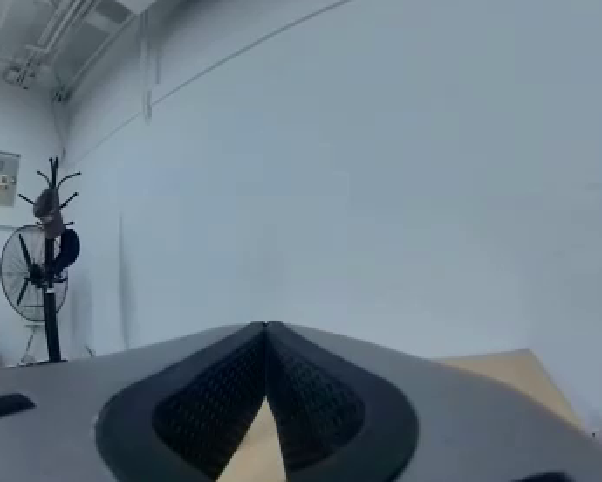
[request] Which sits closer to the camera, the spot at pixel x=328, y=234 or the spot at pixel x=245, y=290, in this frame?
[reply] spot at pixel x=328, y=234
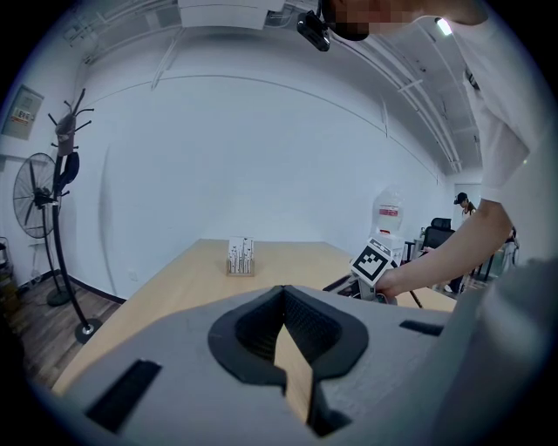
[request] Which sits closer to the camera, the spot at pixel x=372, y=122 or the spot at pixel x=395, y=287, in this frame?
[reply] spot at pixel x=395, y=287
